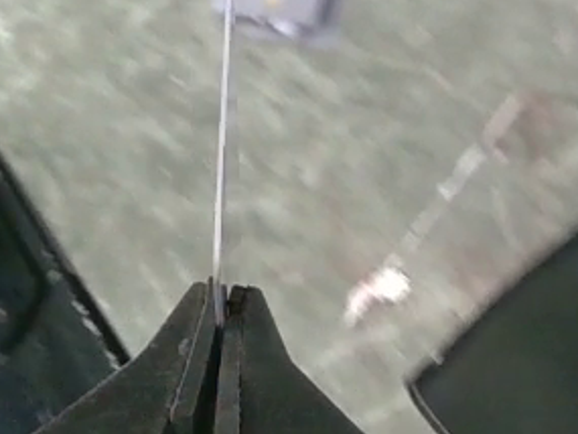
how far behind the spot at pixel (x=420, y=256), depth-wise, is the spot at pixel (x=108, y=17)? That's about 12.6 centimeters.
Out of the spot at pixel (x=317, y=321) and the spot at pixel (x=526, y=213), which one is the farther away? It would be the spot at pixel (x=317, y=321).
What's the straight distance from the spot at pixel (x=98, y=305) over to the spot at pixel (x=526, y=213)? 23.5 centimeters
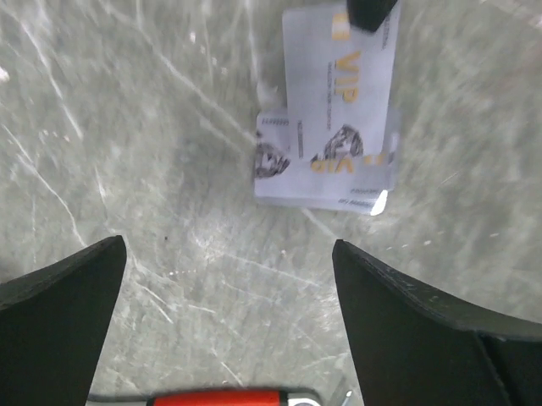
how far behind the spot at pixel (x=99, y=332), depth-wise, is the spot at pixel (x=290, y=135)? That's about 11.6 centimeters.
Out of the spot at pixel (x=448, y=332) and the spot at pixel (x=223, y=359), which one is the farther away? It would be the spot at pixel (x=223, y=359).
What's the straight distance from the spot at pixel (x=448, y=332) over to the spot at pixel (x=290, y=135)? 18.1 centimeters
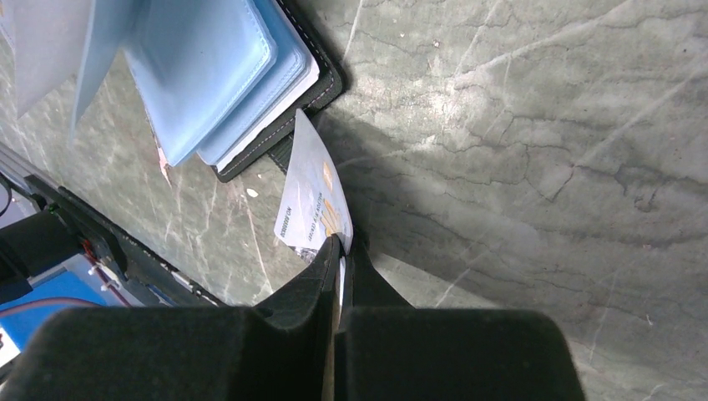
how far behind the spot at pixel (x=508, y=382), depth-wise, is the spot at pixel (x=415, y=186)? That's about 9.7 centimeters.
Out of the spot at pixel (x=204, y=170) and the spot at pixel (x=201, y=91), which one is the farther away? It would be the spot at pixel (x=204, y=170).
What's the straight distance from the spot at pixel (x=508, y=382) over to the spot at pixel (x=415, y=186)? 9.9 centimeters
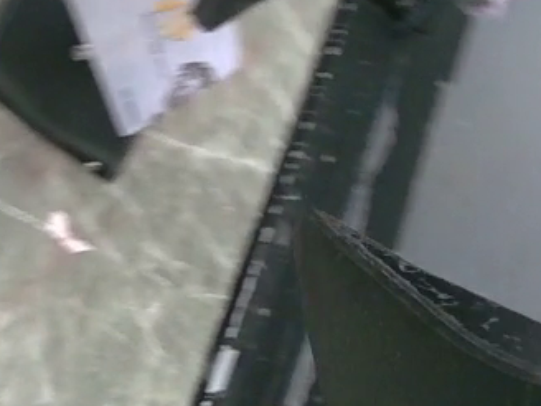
how far behind the spot at pixel (x=492, y=375), depth-wise, is the spot at pixel (x=418, y=25)? That's about 49.9 centimeters.
Out of the spot at pixel (x=109, y=377) and the spot at pixel (x=264, y=231), which one is the farther away? It would be the spot at pixel (x=264, y=231).
What's the straight distance from the spot at pixel (x=183, y=271) over to the spot at pixel (x=109, y=377)? 7.9 centimeters
